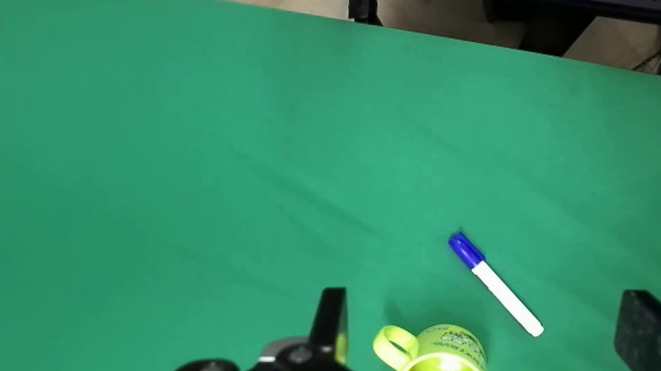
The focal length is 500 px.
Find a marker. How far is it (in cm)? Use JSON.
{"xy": [462, 247], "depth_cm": 50.1}
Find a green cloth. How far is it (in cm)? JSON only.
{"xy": [240, 156], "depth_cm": 54.0}
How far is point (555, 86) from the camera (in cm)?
48.1
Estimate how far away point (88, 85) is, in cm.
55.5
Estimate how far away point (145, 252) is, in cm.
57.5
